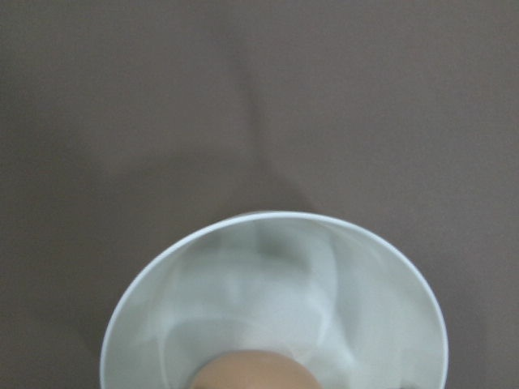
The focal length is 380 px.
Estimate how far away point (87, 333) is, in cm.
17.0
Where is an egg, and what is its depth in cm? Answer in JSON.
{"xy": [238, 369], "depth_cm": 15.4}
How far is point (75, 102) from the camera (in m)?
0.149
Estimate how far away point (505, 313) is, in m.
0.183
